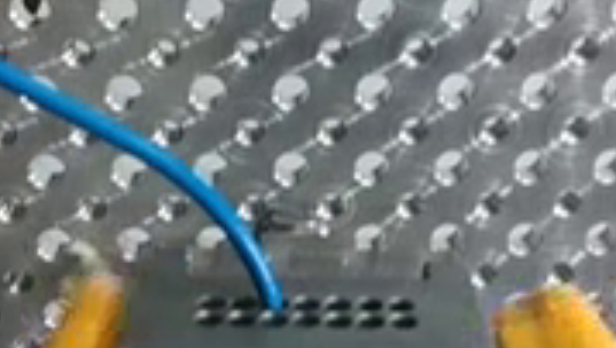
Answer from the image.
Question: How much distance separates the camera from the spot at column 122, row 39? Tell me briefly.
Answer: It's about 0.242 m away.

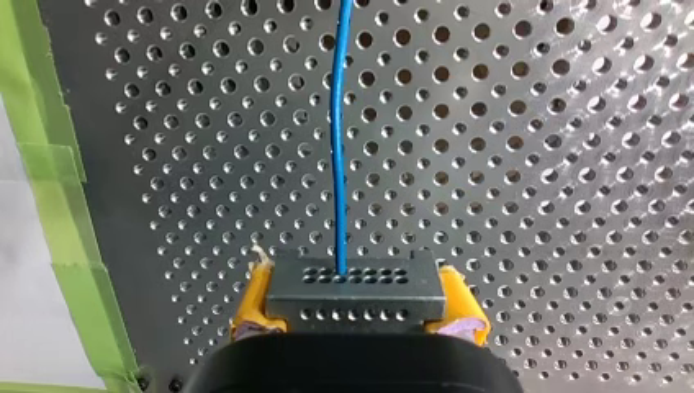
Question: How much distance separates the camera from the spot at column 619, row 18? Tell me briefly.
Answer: It's about 0.241 m away.

